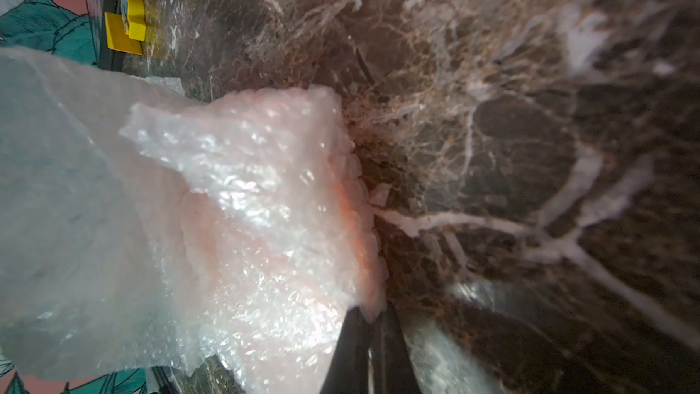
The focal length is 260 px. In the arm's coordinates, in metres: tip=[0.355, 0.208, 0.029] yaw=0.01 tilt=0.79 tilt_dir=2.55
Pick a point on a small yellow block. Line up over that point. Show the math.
Small yellow block: at (132, 1)
Where the gripper would land: (368, 316)
Gap right in the picture ≈ -0.364 m
Gap up in the picture ≈ 0.226 m
Picture right, in the arm's axes = (cos(yaw), sin(yaw)) = (cos(0.01), sin(0.01)) = (1.000, 0.010)
Picture up, in the arm's axes = (-sin(yaw), cos(yaw)) = (-0.010, 1.000)
Move = gap right × picture right + gap up × picture up = -0.364 × (1.000, 0.010) + 0.226 × (-0.010, 1.000) = (-0.366, 0.222) m
New position = tip + move = (0.355, 0.208) + (-0.366, 0.222) = (-0.011, 0.430) m
Distance to move = √((-0.366)² + 0.222²) = 0.428 m
Lined up before the move (within 0.02 m)? 0.428 ≥ 0.02, so no
